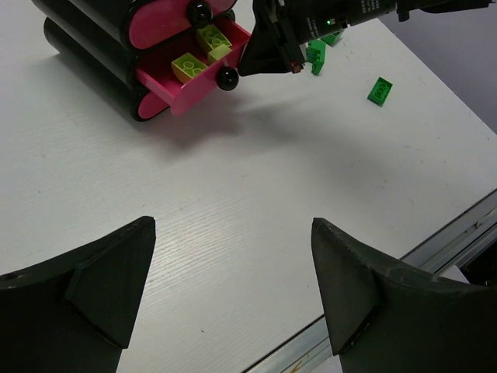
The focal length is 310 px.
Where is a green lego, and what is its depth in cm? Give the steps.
Pixel: (211, 38)
Edge pixels: (199, 44), (223, 34)
Apparent size = √((223 - 199)² + (44 - 34)²) = 26 px
True size ≈ 3.6 cm
Depth = focal length · true size / apparent size = 310 · 3.6 / 26 = 42.9 cm
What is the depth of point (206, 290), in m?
0.36
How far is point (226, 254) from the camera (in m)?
0.39
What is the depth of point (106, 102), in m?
0.45
